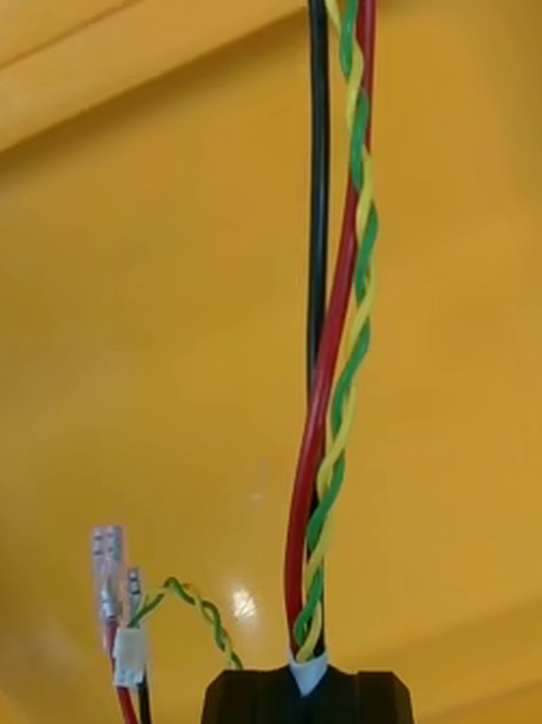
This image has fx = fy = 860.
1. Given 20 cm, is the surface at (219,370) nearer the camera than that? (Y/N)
N.
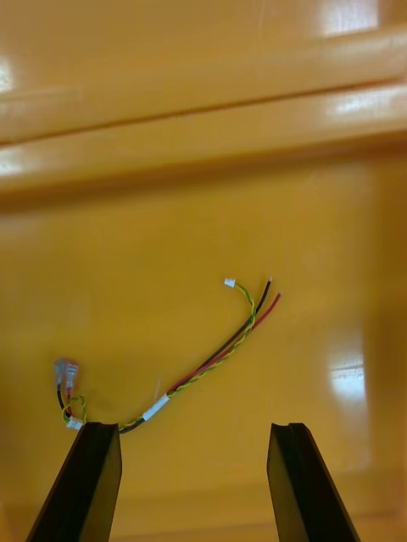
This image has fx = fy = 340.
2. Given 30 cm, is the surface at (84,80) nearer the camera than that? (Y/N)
Y.
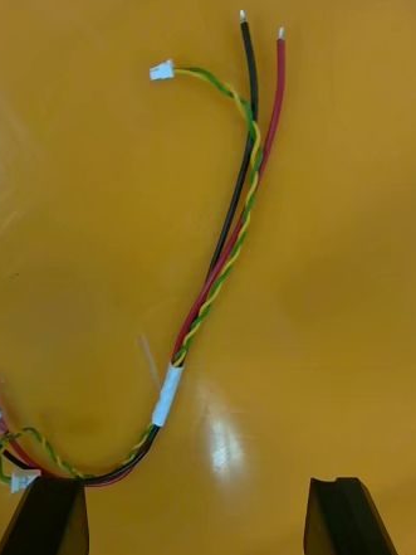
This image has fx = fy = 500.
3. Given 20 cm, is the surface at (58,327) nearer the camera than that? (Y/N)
Y.
